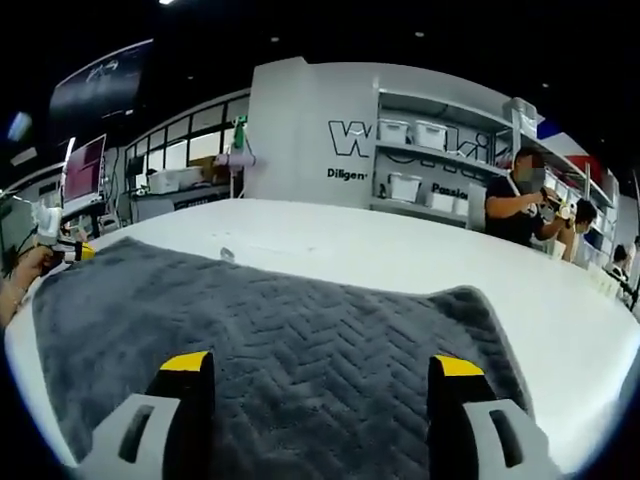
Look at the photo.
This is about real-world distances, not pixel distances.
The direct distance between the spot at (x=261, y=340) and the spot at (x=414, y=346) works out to 0.135 m.
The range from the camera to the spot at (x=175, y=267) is 0.268 m.
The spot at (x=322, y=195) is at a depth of 2.595 m.
